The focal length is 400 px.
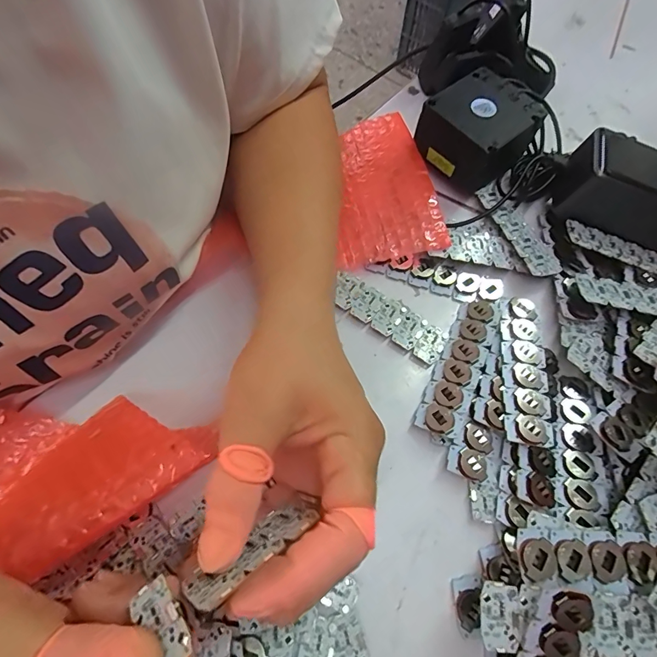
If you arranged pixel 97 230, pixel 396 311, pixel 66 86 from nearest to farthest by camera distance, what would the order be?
pixel 66 86 < pixel 97 230 < pixel 396 311

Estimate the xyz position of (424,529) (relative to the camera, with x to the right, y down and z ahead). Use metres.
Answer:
(0.058, 0.122, 0.244)

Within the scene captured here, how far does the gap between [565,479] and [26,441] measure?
33.1 centimetres

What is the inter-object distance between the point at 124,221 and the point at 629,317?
32.8 centimetres

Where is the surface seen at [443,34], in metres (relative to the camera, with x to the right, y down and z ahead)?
(0.102, -0.259, 0.354)

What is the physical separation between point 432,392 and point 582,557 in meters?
0.117

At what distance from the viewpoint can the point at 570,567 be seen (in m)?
0.204

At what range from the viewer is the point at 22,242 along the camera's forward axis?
17.4 centimetres

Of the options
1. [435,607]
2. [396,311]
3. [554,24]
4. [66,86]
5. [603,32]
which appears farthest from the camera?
[554,24]

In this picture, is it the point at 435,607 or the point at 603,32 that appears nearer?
the point at 435,607

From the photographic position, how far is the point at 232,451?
157mm

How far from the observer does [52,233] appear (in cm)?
17.9

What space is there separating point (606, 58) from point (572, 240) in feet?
0.938

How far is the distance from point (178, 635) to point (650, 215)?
0.382m

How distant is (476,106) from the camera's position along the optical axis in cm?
31.8

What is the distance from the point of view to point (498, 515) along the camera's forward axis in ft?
0.801

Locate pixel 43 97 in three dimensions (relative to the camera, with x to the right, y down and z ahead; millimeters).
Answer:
(-110, -89, 155)

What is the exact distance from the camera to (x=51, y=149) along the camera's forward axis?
165mm

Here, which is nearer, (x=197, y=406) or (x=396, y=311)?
(x=197, y=406)

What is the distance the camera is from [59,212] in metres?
0.177

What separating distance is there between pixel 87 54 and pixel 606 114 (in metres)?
0.463

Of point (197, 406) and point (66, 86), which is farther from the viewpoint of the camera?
point (197, 406)

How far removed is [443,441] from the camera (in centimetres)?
26.4
